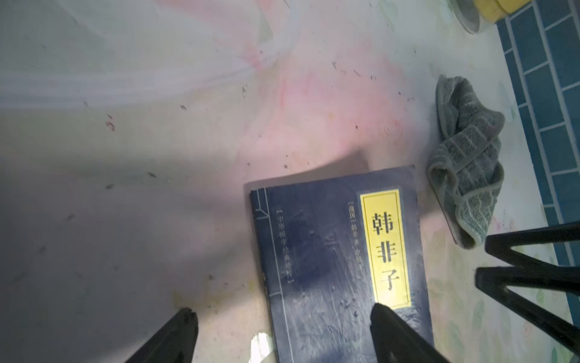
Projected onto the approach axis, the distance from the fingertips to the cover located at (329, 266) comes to four centimetres.
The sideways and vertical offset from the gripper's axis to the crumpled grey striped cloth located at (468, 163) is twenty-two centimetres right and one centimetre up.
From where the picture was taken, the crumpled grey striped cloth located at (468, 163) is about twenty-four centimetres away.
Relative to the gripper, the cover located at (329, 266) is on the right.
